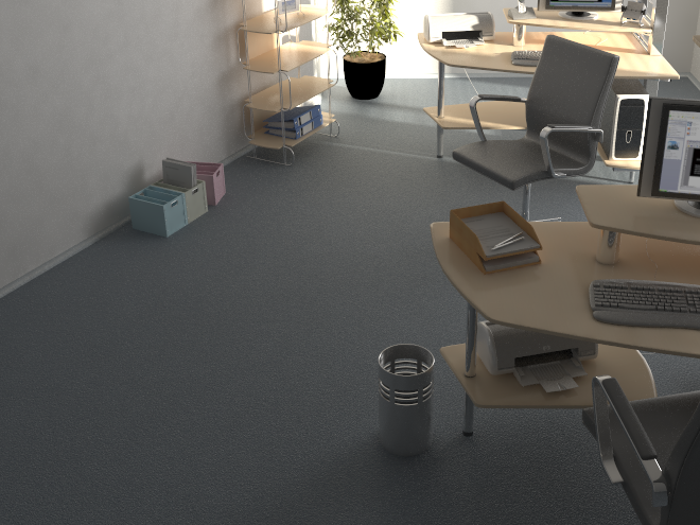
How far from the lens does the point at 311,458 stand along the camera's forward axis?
142 inches

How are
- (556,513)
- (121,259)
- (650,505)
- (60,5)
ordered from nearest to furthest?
(650,505) → (556,513) → (60,5) → (121,259)

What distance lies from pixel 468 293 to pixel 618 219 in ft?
2.04

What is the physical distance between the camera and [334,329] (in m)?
4.37

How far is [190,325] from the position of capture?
14.5 feet

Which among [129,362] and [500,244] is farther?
[129,362]

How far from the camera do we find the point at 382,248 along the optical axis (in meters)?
5.04

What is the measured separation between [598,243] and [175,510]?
177 centimetres

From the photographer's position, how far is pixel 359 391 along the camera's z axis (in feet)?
13.0

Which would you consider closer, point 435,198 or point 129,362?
point 129,362

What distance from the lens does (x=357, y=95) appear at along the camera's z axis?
713 centimetres

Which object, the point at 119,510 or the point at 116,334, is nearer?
the point at 119,510

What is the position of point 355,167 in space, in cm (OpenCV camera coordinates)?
(4, -61, 602)

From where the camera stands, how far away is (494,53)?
566 centimetres

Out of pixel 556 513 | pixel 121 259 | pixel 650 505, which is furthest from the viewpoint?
pixel 121 259

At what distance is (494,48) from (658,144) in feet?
8.81

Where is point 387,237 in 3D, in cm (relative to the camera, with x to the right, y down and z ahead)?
(21, -14, 516)

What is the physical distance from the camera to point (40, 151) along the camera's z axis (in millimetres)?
4731

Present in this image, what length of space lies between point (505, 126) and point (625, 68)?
0.83 meters

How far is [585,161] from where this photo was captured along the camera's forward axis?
4.73 m

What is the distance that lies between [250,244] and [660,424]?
9.09ft

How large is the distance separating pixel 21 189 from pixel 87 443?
156cm

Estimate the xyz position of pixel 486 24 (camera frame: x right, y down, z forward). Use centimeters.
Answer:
(86, -150, 585)
